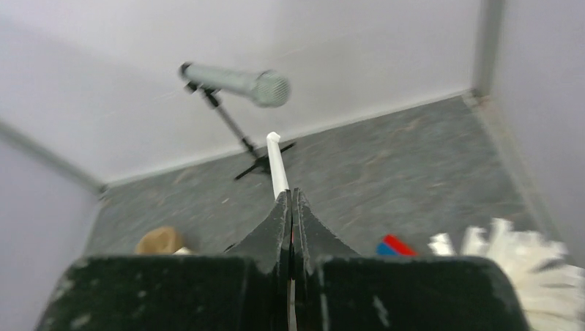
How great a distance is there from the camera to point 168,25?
2.101 feet

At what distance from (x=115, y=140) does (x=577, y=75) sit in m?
1.020

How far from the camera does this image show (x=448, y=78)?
2.408 ft

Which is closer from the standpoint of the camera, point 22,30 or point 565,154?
point 565,154

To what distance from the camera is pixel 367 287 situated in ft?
0.106

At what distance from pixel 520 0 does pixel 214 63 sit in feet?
1.917

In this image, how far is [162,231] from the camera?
2.471 feet

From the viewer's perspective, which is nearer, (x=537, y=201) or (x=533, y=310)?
(x=533, y=310)

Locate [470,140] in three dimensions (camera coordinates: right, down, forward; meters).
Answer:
(0.384, -0.053, 0.673)

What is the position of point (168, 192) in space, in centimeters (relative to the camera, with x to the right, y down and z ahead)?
(-36.2, 7.8, 93.1)

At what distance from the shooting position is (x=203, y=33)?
2.141 ft

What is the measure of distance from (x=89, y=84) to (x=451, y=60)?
0.843 m

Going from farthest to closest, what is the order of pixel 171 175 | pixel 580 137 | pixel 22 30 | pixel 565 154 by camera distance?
pixel 171 175
pixel 22 30
pixel 565 154
pixel 580 137

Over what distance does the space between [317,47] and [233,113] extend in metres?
0.283

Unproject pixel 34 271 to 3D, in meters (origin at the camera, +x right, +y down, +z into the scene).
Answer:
(-0.698, 0.287, 0.863)

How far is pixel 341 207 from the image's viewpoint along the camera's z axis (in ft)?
2.288

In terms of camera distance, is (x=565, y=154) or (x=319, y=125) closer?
(x=565, y=154)

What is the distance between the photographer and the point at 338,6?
1.984ft

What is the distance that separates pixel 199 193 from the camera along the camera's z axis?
2.886 feet

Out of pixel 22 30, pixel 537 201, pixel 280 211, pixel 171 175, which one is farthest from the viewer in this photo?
pixel 171 175

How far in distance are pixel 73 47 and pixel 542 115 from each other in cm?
92.3

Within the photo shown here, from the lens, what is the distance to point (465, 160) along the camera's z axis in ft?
2.146

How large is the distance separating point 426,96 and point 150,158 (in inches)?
31.73
